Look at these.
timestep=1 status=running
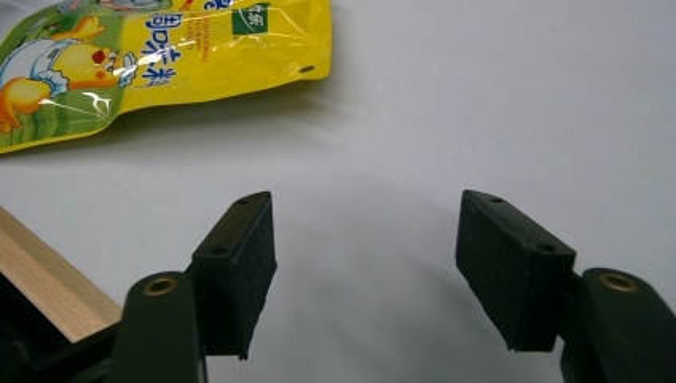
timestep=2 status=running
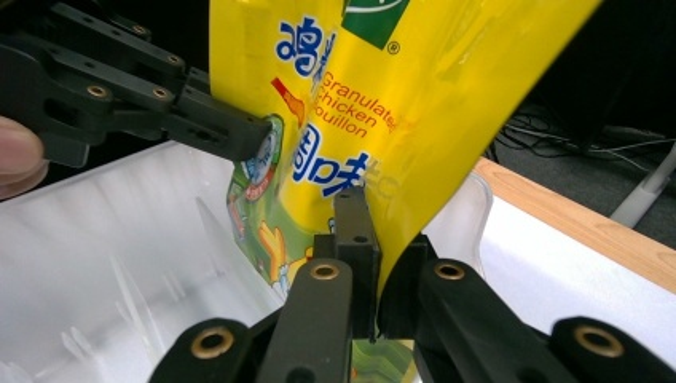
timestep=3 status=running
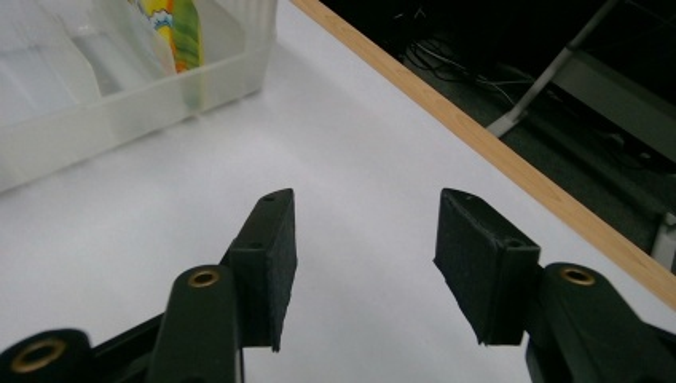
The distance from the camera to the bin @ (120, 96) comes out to 19 cm.
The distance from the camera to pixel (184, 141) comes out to 25 cm.
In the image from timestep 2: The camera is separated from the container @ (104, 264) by 17 cm.
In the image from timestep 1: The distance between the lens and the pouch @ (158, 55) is 18 cm.
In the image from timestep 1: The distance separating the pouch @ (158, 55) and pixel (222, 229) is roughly 14 cm.
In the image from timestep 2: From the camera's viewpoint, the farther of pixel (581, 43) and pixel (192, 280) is pixel (581, 43).
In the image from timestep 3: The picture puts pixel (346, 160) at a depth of 28 cm.
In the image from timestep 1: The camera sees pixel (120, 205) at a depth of 15 cm.
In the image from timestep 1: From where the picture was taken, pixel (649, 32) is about 18 cm away.
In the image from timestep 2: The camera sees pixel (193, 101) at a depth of 14 cm.
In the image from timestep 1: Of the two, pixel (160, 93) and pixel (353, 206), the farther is pixel (160, 93).
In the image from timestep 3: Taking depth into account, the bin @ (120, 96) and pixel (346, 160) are 16 cm apart.
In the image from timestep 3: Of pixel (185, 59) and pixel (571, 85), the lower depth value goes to pixel (185, 59).
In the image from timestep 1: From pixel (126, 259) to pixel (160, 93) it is 8 cm.
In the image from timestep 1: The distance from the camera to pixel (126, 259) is 14 cm.
